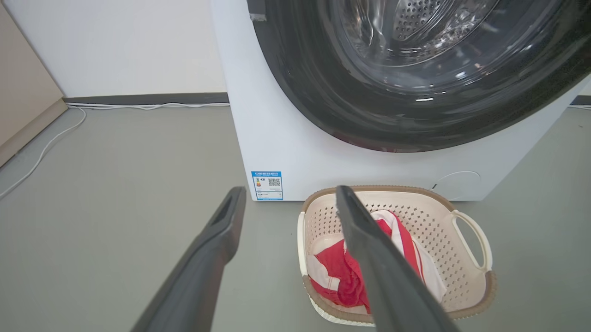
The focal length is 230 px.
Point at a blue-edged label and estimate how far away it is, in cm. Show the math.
Position in the image: (268, 181)
Edge pixels: (254, 185), (281, 185)
Apparent size = 281 − 254 = 27 px
Actual size ≈ 6.3 cm
Depth = focal length × actual size / apparent size = 230 × 6.3 / 27 = 53.7 cm
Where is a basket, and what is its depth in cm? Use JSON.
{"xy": [425, 211], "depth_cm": 44.3}
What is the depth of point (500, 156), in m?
0.446
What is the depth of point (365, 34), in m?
0.324
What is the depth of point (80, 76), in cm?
76.3
